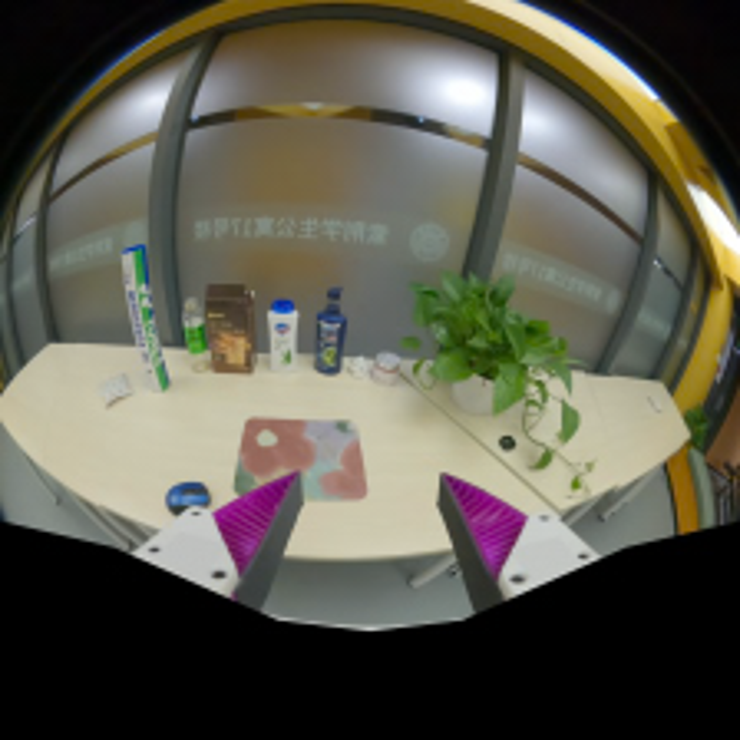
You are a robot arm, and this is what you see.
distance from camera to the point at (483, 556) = 80 mm
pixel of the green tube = (143, 298)
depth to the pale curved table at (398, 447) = 627 mm
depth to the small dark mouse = 393 mm
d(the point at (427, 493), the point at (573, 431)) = 356 mm
